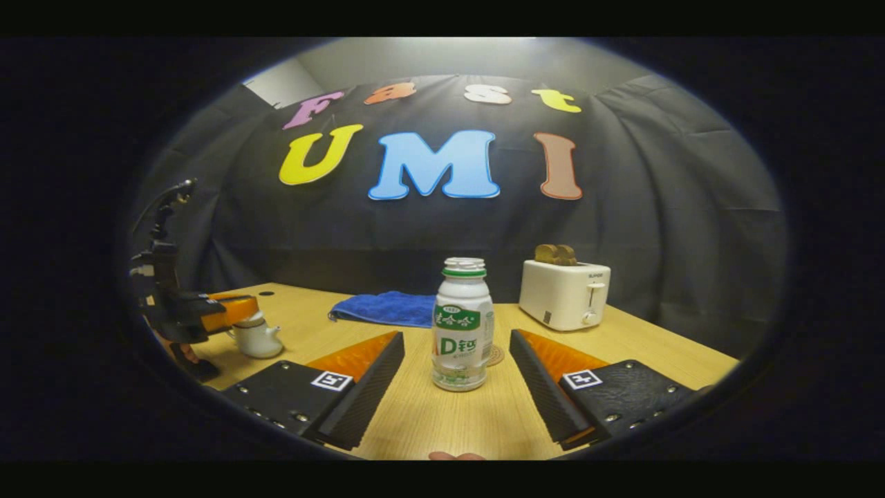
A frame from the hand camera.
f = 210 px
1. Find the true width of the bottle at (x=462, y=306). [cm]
6.0
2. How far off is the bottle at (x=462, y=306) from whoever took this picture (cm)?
18.3
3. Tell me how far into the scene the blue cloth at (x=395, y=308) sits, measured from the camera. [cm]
45.0
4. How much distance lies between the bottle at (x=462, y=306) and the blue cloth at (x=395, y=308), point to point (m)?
0.302
